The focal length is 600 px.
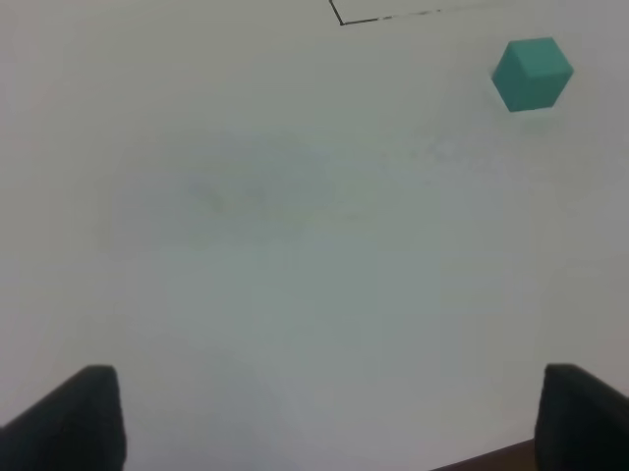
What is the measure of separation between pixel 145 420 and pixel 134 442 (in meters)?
0.013

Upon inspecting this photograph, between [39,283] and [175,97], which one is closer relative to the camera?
[39,283]

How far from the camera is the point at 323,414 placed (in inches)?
13.64

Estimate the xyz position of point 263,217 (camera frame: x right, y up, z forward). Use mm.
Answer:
(-34, 10, 415)

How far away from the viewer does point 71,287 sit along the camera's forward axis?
0.377m

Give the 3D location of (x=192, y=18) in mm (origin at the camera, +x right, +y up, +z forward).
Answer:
(-103, 184, 516)

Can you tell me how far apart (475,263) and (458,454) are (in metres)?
0.128

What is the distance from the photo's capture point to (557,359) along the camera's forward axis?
376 mm

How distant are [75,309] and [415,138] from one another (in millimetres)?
272

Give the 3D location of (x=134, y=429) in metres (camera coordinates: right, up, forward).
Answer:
(-0.099, -0.109, 0.334)

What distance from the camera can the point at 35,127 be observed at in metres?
0.441

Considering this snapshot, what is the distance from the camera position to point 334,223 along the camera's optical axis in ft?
1.368

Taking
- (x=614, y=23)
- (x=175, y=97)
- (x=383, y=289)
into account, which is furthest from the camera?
(x=614, y=23)

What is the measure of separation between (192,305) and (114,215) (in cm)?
8.8

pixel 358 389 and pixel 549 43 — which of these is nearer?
pixel 358 389

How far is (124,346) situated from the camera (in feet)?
1.178

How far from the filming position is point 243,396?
34.9 centimetres

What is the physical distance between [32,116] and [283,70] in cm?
19.4

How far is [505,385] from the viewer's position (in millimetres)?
364

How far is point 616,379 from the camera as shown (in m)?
0.372

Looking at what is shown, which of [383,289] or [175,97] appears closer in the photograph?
[383,289]

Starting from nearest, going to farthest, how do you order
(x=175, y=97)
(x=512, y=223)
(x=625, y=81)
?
(x=512, y=223) < (x=175, y=97) < (x=625, y=81)

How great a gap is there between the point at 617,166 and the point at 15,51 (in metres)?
0.479
